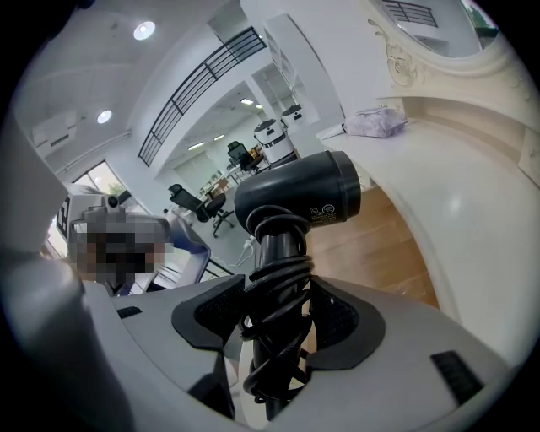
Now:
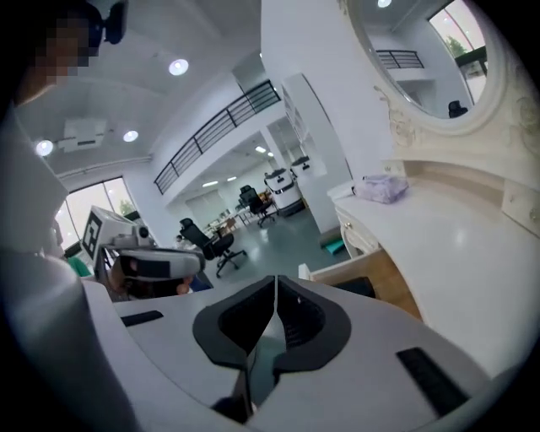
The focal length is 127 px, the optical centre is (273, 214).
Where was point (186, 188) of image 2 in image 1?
[172, 155]
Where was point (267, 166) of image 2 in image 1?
[256, 120]
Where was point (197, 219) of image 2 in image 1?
[188, 185]
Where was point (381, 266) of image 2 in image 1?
[375, 209]
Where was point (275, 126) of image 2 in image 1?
[261, 75]
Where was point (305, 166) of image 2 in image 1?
[296, 115]
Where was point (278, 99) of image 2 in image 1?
[264, 46]
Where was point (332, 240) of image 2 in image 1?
hidden
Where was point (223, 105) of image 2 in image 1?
[200, 59]
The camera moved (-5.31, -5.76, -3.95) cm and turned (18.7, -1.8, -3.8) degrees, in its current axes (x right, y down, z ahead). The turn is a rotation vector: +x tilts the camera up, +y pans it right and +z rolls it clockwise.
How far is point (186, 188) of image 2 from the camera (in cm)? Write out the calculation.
In image 1: (172, 155)
Lens distortion: too large to triangulate
Depth by eye ≈ 420.2 cm
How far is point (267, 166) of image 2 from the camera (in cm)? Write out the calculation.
In image 1: (256, 120)
Lens distortion: too large to triangulate
Depth by eye ≈ 489.4 cm
